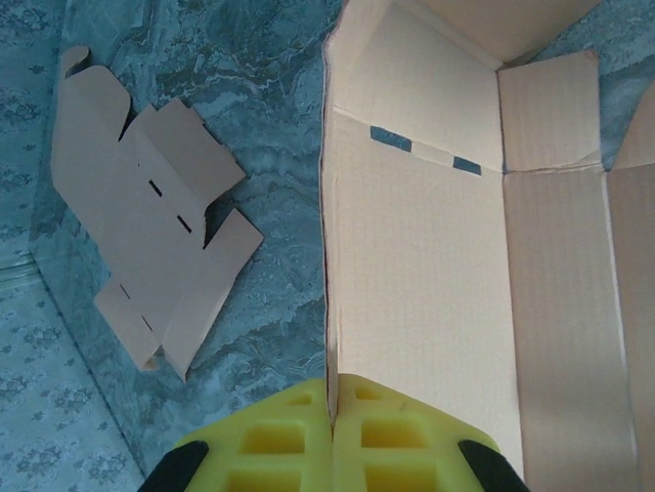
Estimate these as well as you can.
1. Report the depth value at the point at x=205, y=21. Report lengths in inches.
11.3 in
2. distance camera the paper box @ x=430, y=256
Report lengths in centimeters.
15.7 cm
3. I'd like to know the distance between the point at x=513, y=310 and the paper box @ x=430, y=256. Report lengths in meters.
0.055 m
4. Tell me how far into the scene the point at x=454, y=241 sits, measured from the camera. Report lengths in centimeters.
16.4 cm
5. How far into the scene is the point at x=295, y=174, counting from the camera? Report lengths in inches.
10.5 in
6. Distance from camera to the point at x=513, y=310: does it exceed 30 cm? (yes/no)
no
